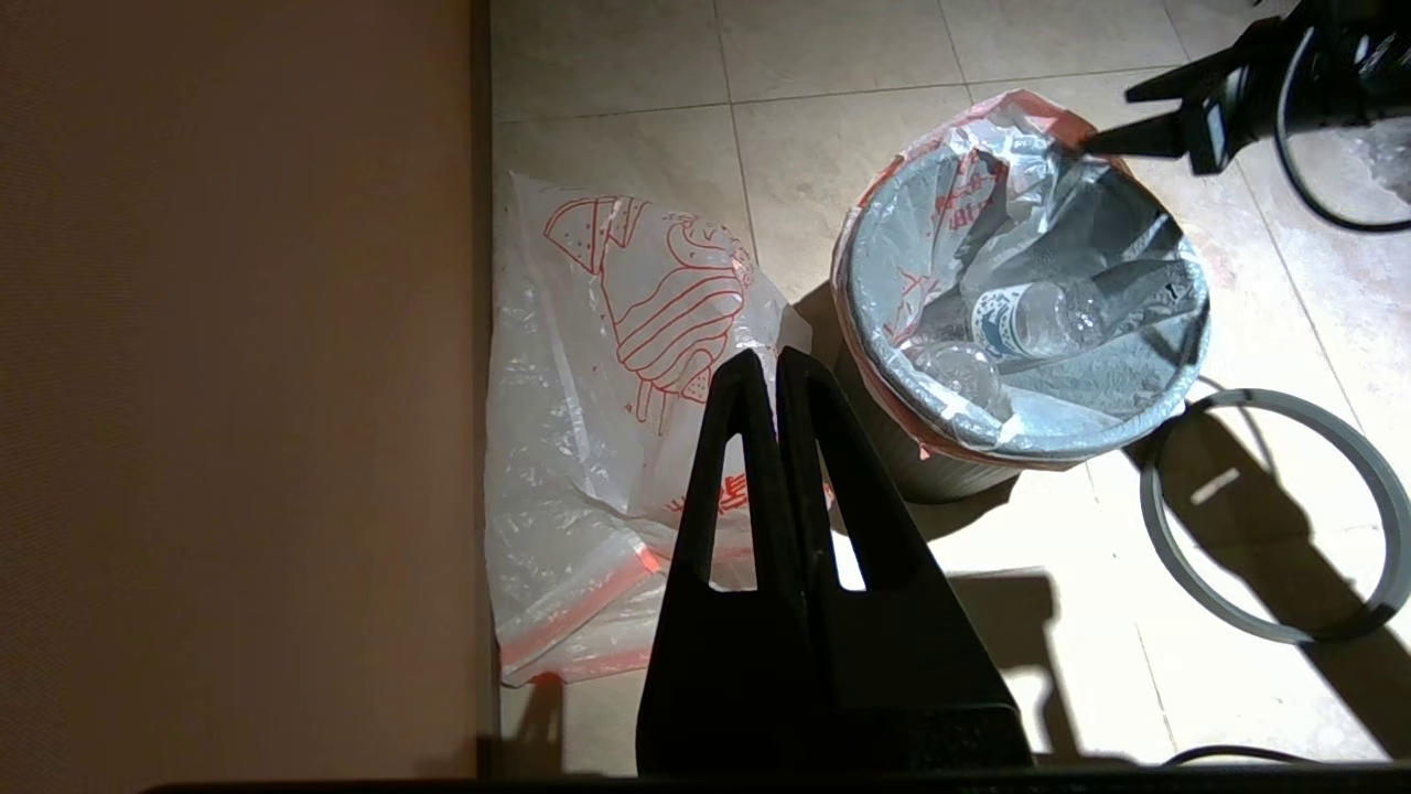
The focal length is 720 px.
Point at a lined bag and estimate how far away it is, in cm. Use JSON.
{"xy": [900, 243], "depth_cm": 53.0}
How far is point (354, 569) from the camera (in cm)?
34.6
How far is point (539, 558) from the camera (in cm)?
59.8
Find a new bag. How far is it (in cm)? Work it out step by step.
Position in the image: (618, 365)
Edge pixels: (575, 679), (654, 203)
Apparent span = sqrt((654 - 575)^2 + (679 - 203)^2) = 483 px
Actual span ≈ 42.3 cm
Depth = focal length * actual span / apparent span = 720 * 42.3 / 483 = 63.1 cm
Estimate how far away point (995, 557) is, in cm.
72.1
